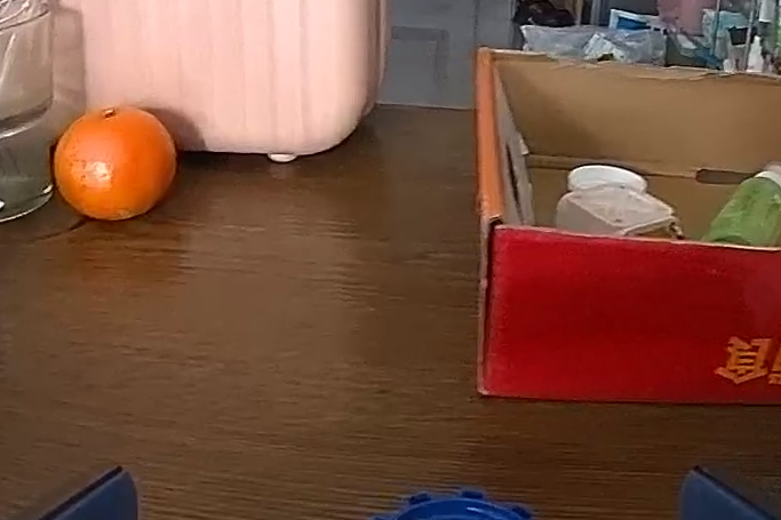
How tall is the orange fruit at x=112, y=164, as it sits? I'd say 0.052 m.
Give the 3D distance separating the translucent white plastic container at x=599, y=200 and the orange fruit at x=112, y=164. 0.237 m or so.
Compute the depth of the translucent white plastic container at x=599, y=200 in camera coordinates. The camera is 0.387 m from the translucent white plastic container at x=599, y=200.
